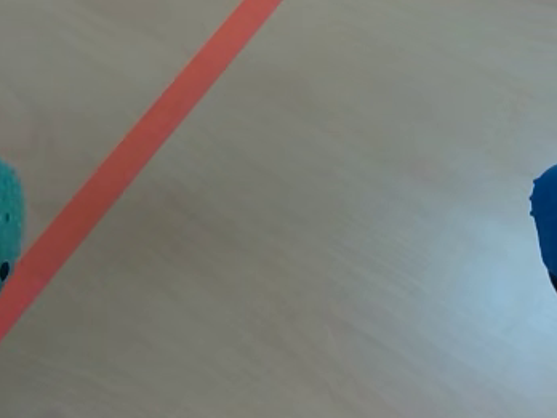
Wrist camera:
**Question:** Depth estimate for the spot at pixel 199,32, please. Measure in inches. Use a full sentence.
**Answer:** In camera coordinates, the spot at pixel 199,32 has a depth of 14.4 in.

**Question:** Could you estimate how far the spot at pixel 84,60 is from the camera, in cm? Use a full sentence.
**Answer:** From where the picture was taken, the spot at pixel 84,60 is about 36.9 cm away.

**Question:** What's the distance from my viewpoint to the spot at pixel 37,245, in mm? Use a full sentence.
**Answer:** The spot at pixel 37,245 lies at roughly 328 mm from the camera.

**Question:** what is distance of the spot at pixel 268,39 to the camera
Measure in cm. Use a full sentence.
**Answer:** The estimated depth of the spot at pixel 268,39 from the camera is 35.8 cm.

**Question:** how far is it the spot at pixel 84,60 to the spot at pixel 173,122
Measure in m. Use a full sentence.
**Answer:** The spot at pixel 84,60 and the spot at pixel 173,122 sit about 0.072 m from each other.

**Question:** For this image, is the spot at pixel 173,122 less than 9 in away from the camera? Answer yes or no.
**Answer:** No.

